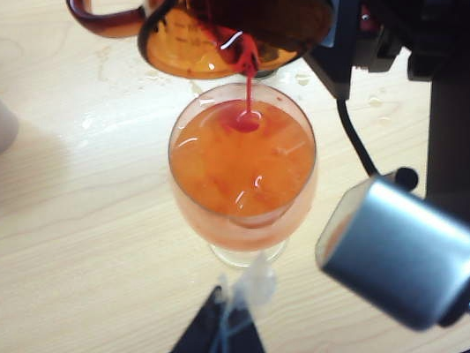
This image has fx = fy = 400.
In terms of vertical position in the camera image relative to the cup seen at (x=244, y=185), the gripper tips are further down.
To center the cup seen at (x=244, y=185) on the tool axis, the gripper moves 0.1 centimetres left and 2.8 centimetres down.
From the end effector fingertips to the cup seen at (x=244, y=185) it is 9.1 centimetres.
